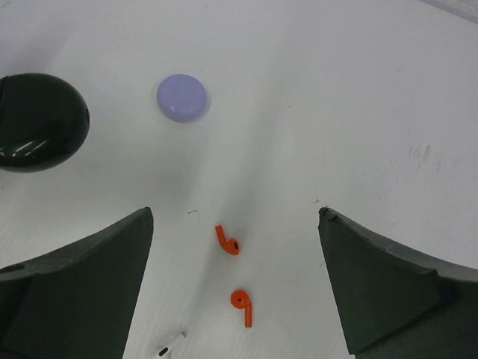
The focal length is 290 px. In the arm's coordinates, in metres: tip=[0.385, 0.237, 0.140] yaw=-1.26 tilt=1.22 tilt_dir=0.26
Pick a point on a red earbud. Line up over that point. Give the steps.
Red earbud: pixel (240, 298)
Where the gripper would land: (216, 242)
Offset right in the picture: about 0.022 m
Offset up in the picture: about -0.049 m
Picture right, in the arm's axes = (cos(yaw), sin(yaw)) = (cos(-1.26), sin(-1.26)) = (0.306, -0.952)
Picture up, in the arm's axes = (-sin(yaw), cos(yaw)) = (0.952, 0.306)
Move = offset right * picture right + offset up * picture up = 0.022 * (0.306, -0.952) + (-0.049) * (0.952, 0.306) = (-0.040, -0.036) m
Target = tip + move = (0.385, 0.237) + (-0.040, -0.036) = (0.345, 0.201) m
Distance to move = sqrt((-0.040)^2 + (-0.036)^2) = 0.054 m
Lined up before the move (within 0.02 m)? 0.054 >= 0.02, so no
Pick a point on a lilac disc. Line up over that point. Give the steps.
Lilac disc: pixel (181, 96)
Where the gripper would land: (216, 242)
Offset right in the picture: about -0.039 m
Offset up in the picture: about 0.137 m
Picture right, in the arm's axes = (cos(yaw), sin(yaw)) = (cos(-1.26), sin(-1.26)) = (0.306, -0.952)
Picture up, in the arm's axes = (-sin(yaw), cos(yaw)) = (0.952, 0.306)
Move = offset right * picture right + offset up * picture up = -0.039 * (0.306, -0.952) + 0.137 * (0.952, 0.306) = (0.118, 0.079) m
Target = tip + move = (0.385, 0.237) + (0.118, 0.079) = (0.503, 0.316) m
Distance to move = sqrt(0.118^2 + 0.079^2) = 0.142 m
Lined up before the move (within 0.02 m)? 0.142 >= 0.02, so no
